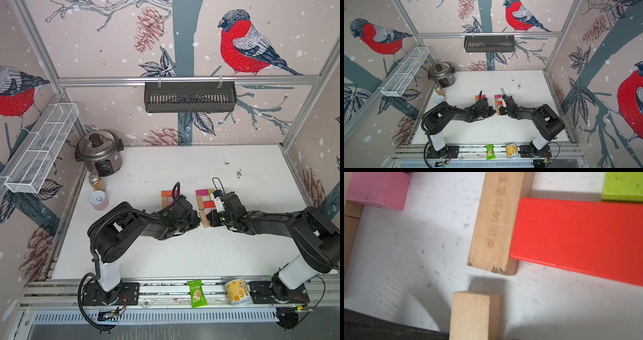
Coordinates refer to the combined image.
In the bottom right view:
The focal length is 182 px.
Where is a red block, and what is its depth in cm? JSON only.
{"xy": [586, 238], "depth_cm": 7.9}
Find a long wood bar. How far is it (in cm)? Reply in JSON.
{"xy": [502, 199], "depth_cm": 9.9}
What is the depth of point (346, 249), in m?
0.173
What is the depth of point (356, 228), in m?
0.177
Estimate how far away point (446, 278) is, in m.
0.123
